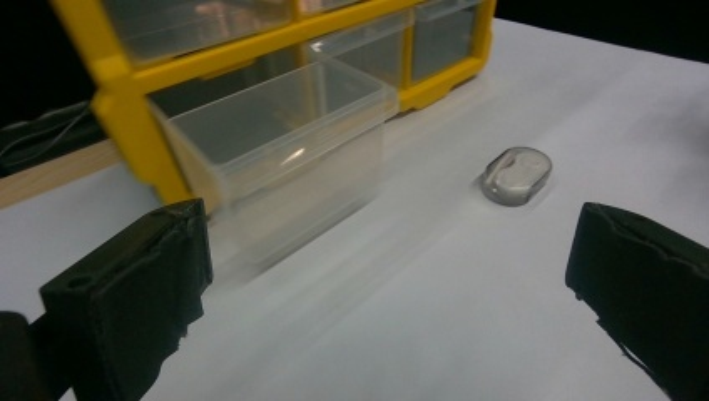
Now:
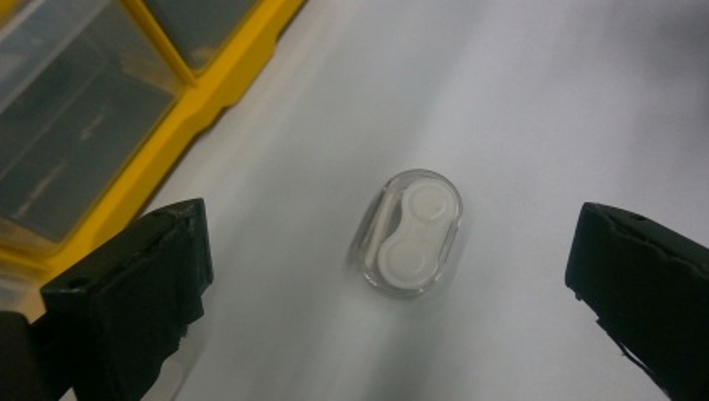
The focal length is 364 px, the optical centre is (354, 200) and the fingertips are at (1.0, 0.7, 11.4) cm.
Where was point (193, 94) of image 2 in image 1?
[402, 92]
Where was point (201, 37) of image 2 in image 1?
[423, 66]
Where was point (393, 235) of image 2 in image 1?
[508, 168]
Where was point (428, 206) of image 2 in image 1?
[532, 161]
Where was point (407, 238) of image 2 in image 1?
[516, 170]
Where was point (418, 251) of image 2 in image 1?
[521, 177]
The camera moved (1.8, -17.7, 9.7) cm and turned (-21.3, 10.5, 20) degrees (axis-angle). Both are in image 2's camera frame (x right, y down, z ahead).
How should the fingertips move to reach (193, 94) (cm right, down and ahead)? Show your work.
In image 1: (402, 92)
Lens distortion: small
Without the rotation = (402, 92) rotated by (21.3, -10.5, -20) degrees = (263, -81)
Parallax in y = -81 - 94 = -175 px
Pixels from centre = -81 - 200 = -281 px
Depth = (focal length * move down - pixels from centre * move ahead) / parallax = (364 * (-17.7) - (-281) * 9.7) / (-175) = (-6442.8 - (-2725.7)) / (-175) = -3717.1 / (-175) = 21.2 cm
Right of the camera: about -9.5 cm
Down from the camera: about -6.3 cm
Offset = (right, down, depth) - fingertips = (-9.5, -6.3, 21.2) - (1.0, 0.7, 11.4) = (-10.5, -7.0, 9.8) cm
Is that point where the fingertips would close? no
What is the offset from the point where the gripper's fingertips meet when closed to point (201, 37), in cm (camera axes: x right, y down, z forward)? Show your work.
In image 1: (423, 66)
Lens distortion: small
Without the rotation = (423, 66) rotated by (21.3, -10.5, -20) degrees = (275, -126)
Parallax in y = -126 - 37 = -163 px
Pixels from centre = -126 - 200 = -326 px
Depth = (focal length * move down - pixels from centre * move ahead) / parallax = (364 * (-17.7) - (-326) * 9.7) / (-163) = (-6442.8 - (-3162.2)) / (-163) = -3280.6 / (-163) = 20.1 cm
Right of the camera = (x - centre x) * depth / focal length = (201 - 354) * 20.1 / 364 = -8.4 cm
Down from the camera = (y - centre y) * depth / focal length = (37 - 200) * 20.1 / 364 = -9.0 cm
Offset = (right, down, depth) - fingertips = (-8.4, -9.0, 20.1) - (1.0, 0.7, 11.4) = (-9.4, -9.7, 8.7) cm
Is that point where the fingertips would close? no
